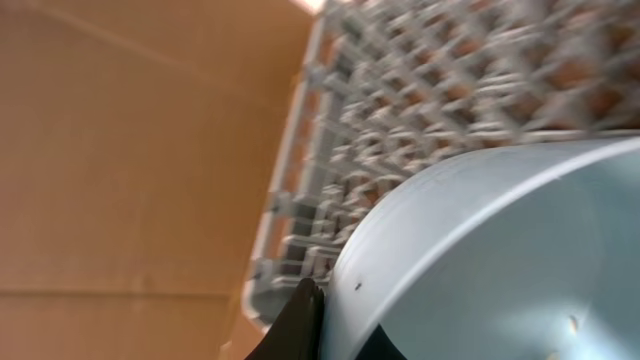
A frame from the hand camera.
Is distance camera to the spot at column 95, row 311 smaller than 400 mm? no
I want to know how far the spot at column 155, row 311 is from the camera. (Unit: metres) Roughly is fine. 0.56 m.
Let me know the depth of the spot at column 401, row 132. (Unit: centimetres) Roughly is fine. Depth: 40 cm.
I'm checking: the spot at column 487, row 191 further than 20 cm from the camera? no
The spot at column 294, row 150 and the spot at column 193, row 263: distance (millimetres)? About 303 mm, straight-line.
